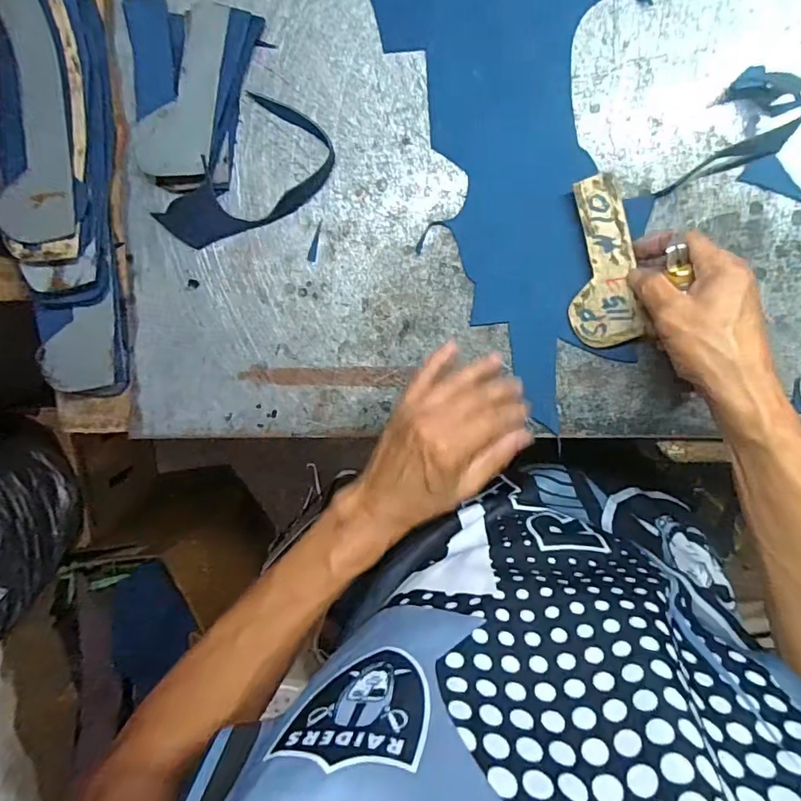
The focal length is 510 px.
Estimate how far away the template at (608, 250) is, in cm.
40.6
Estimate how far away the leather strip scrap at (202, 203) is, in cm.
42.7
